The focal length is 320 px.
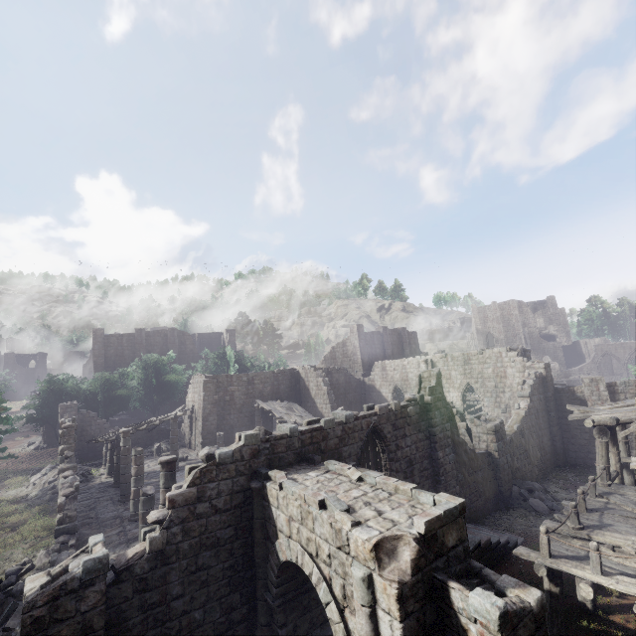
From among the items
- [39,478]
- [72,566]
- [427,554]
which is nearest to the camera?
[427,554]

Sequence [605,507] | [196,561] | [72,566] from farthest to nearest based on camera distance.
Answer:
1. [605,507]
2. [196,561]
3. [72,566]

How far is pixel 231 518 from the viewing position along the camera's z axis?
353 inches

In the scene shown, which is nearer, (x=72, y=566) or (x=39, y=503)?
(x=72, y=566)

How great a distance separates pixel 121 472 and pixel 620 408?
25528 mm

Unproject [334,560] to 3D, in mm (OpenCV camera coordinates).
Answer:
(328, 4853, 6352)

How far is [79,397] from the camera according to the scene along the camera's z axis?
33875 mm

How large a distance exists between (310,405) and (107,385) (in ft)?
75.5

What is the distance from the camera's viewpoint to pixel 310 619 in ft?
28.5

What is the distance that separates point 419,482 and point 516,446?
1020 centimetres

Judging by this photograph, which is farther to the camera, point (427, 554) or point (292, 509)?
point (292, 509)

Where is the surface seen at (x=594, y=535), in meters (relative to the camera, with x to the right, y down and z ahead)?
(8.38, 6.58, 9.63)

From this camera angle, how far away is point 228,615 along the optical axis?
8.48 m

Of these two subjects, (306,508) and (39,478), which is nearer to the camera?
(306,508)

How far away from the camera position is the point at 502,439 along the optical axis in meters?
18.4

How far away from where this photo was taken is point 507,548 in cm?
1316

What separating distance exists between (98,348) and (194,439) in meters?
23.4

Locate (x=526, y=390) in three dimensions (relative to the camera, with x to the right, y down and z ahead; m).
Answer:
(15.21, 5.26, 23.23)

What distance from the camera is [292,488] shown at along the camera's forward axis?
25.6 ft

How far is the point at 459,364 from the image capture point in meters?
30.0

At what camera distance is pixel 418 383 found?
54.3 ft

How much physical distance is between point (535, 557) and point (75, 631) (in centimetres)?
1126

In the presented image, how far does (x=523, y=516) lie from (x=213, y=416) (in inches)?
903
